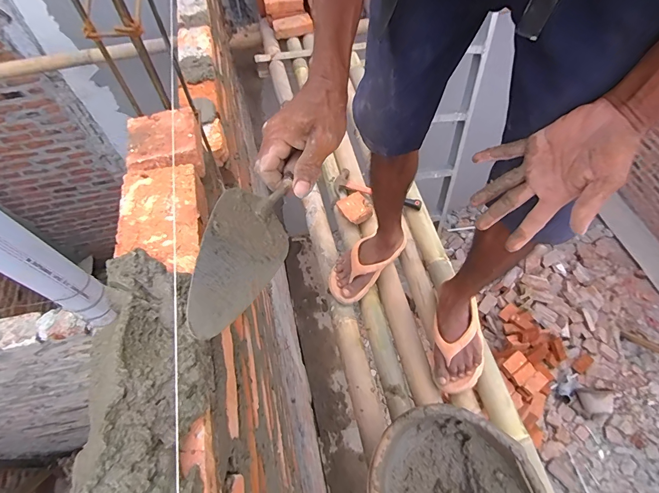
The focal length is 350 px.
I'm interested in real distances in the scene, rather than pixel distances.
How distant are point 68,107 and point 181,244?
2.050m

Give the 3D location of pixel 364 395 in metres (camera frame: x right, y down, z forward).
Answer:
(0.079, 0.337, 0.796)

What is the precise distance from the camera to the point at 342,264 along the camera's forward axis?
0.925 m

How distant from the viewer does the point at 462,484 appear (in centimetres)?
62.0

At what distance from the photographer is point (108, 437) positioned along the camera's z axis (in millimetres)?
221

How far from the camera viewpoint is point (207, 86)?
0.764 meters

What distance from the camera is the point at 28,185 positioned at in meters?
2.192

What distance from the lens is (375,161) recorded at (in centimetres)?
68.3

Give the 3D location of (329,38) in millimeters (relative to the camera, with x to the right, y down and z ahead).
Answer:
(0, -207, 351)

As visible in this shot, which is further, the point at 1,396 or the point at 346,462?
the point at 346,462

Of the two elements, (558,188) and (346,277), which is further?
(346,277)

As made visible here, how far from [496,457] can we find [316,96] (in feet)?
2.124

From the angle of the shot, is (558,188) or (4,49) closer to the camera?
(558,188)

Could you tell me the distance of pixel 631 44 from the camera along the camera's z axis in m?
0.357

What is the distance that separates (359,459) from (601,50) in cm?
265.1

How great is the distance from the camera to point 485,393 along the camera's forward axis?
0.798 m

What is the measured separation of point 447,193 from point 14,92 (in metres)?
2.375

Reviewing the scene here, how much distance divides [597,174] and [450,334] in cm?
49.2

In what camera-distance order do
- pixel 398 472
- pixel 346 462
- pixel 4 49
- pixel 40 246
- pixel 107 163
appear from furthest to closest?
1. pixel 346 462
2. pixel 107 163
3. pixel 4 49
4. pixel 40 246
5. pixel 398 472

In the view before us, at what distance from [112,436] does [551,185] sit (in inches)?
18.64

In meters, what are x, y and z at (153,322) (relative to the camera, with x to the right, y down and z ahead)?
(-0.144, 0.062, 0.289)

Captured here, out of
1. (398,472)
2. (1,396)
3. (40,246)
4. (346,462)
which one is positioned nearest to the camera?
(398,472)

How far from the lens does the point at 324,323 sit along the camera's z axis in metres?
2.849
